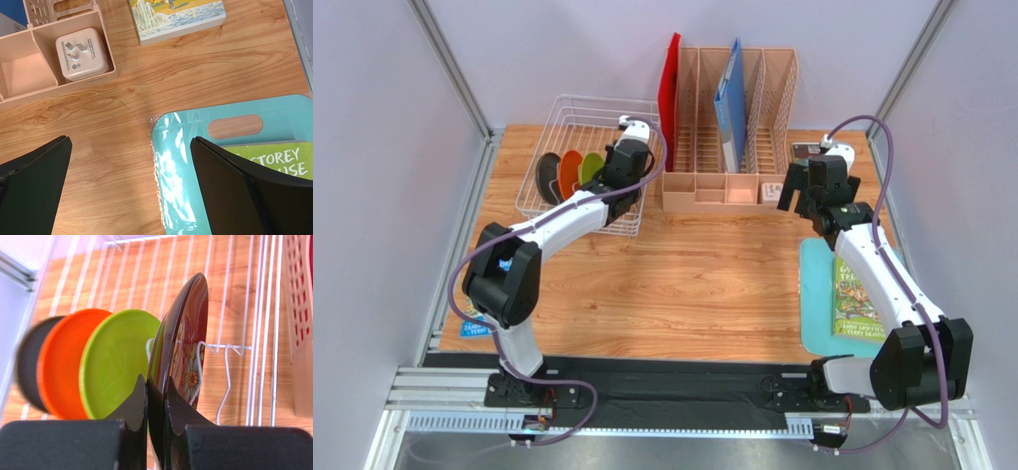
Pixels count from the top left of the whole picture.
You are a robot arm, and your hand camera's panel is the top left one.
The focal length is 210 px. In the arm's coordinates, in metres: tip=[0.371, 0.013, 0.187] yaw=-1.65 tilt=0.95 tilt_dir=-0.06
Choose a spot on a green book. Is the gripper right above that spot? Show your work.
Green book: at (276, 159)
Spot straight below the gripper: (132, 136)
Error right in the picture ≈ 0.196 m
Error up in the picture ≈ -0.033 m
Picture right, in the arm's axes = (cos(yaw), sin(yaw)) = (cos(-1.65), sin(-1.65)) = (-0.079, -0.997)
Picture up, in the arm's axes = (-sin(yaw), cos(yaw)) = (0.997, -0.079)
Move = error right × picture right + error up × picture up = 0.196 × (-0.079, -0.997) + (-0.033) × (0.997, -0.079) = (-0.048, -0.193) m
New position = tip + move = (0.371, 0.013) + (-0.048, -0.193) = (0.323, -0.180) m
Length of the move = √((-0.048)² + (-0.193)²) = 0.199 m
Lined up (within 0.02 m)? 0.199 ≥ 0.02, so no
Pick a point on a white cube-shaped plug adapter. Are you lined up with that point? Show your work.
White cube-shaped plug adapter: at (82, 54)
Spot straight below the gripper: (132, 136)
Error right in the picture ≈ -0.063 m
Error up in the picture ≈ 0.104 m
Picture right, in the arm's axes = (cos(yaw), sin(yaw)) = (cos(-1.65), sin(-1.65)) = (-0.079, -0.997)
Picture up, in the arm's axes = (-sin(yaw), cos(yaw)) = (0.997, -0.079)
Move = error right × picture right + error up × picture up = -0.063 × (-0.079, -0.997) + 0.104 × (0.997, -0.079) = (0.109, 0.055) m
New position = tip + move = (0.371, 0.013) + (0.109, 0.055) = (0.480, 0.068) m
Length of the move = √(0.109² + 0.055²) = 0.122 m
Lined up (within 0.02 m)? 0.122 ≥ 0.02, so no
